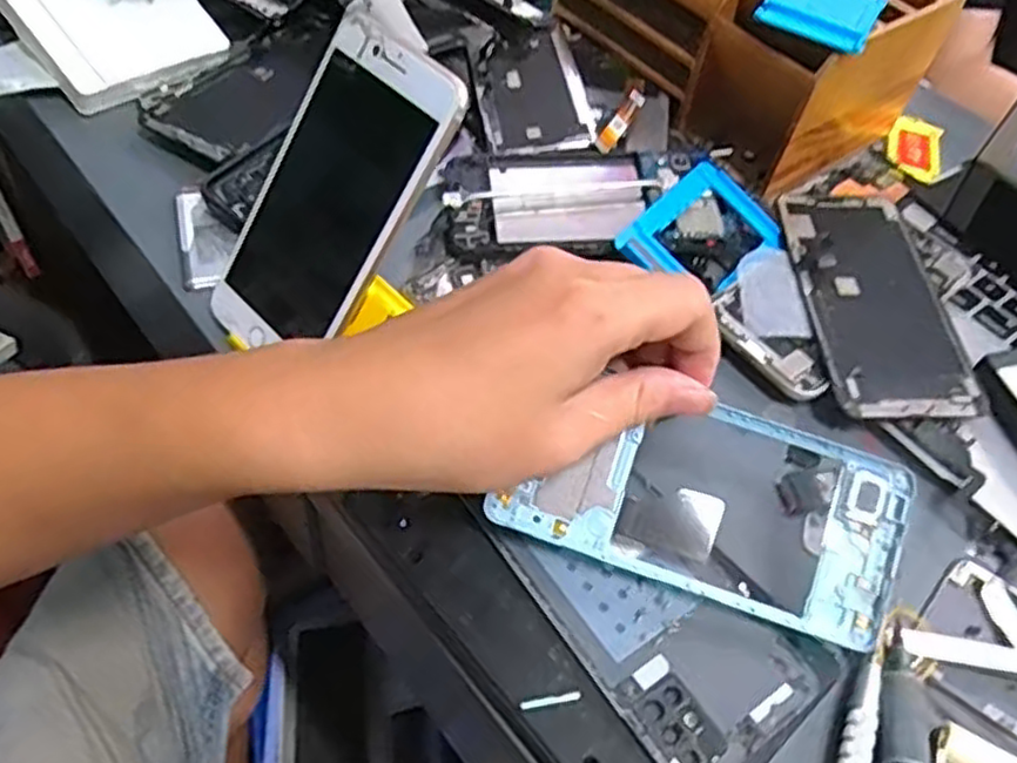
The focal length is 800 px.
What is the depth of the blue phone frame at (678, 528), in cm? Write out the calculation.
Opposite edges: (487, 495), (878, 634)
Actual size ≈ 16.4 cm
Size in the image = √((878 - 487)² + (634 - 495)²) = 415 px
Depth = focal length × actual size / size in the image = 800 × 16.4 / 415 = 31.6 cm
